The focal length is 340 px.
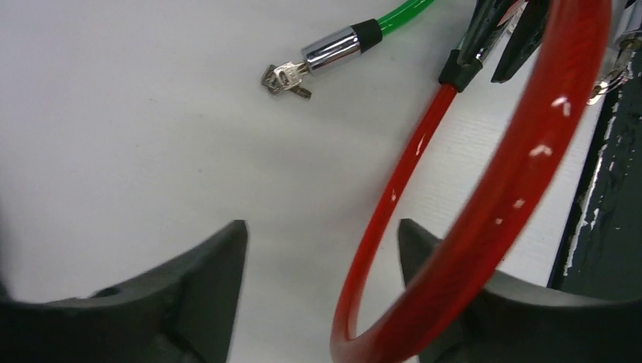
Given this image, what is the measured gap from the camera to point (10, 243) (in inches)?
11.04

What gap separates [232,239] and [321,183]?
13.8 cm

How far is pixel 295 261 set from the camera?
0.251 m

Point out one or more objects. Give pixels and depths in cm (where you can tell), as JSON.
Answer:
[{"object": "small key", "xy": [284, 77], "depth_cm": 25.2}, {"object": "red cable", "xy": [528, 152]}]

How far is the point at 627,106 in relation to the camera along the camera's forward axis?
22.7cm

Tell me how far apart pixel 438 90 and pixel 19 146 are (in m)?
0.344

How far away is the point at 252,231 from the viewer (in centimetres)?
25.6

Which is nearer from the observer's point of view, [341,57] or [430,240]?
[430,240]

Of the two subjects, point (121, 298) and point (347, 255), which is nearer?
point (121, 298)

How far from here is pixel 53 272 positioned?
0.901 ft

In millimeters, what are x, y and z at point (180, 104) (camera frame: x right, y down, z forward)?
(-112, -61, 269)

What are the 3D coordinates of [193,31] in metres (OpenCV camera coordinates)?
(-0.102, -0.121, 0.272)

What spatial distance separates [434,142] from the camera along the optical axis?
0.798 feet

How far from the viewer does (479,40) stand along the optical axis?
0.152 metres

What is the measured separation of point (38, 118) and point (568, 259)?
1.405ft

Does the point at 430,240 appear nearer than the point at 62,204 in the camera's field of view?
Yes

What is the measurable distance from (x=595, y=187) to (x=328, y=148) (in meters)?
0.189

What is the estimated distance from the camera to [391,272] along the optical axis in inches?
9.51
